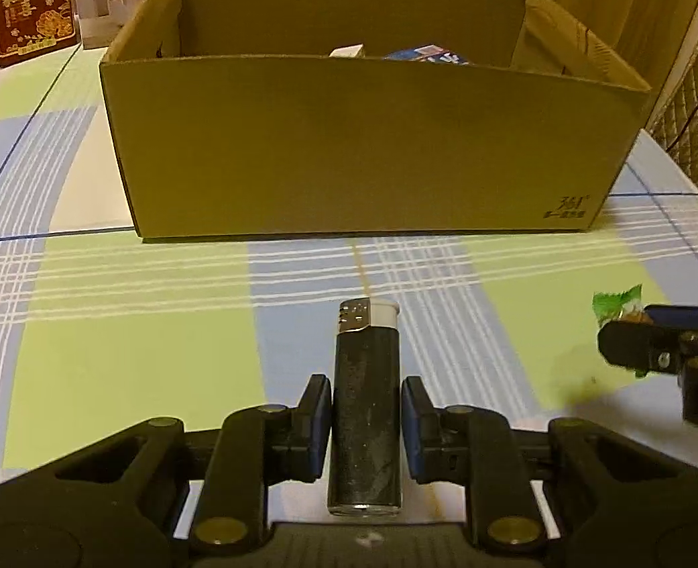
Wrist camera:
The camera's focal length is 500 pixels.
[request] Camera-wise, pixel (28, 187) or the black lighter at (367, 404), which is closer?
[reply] The black lighter at (367, 404)
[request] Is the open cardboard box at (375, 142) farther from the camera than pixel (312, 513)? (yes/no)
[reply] Yes
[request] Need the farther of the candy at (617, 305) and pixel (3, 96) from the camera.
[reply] Pixel (3, 96)
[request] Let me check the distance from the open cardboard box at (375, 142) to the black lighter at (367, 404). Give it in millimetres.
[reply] Roughly 169 millimeters
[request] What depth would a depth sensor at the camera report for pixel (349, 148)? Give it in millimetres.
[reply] Roughly 271 millimeters
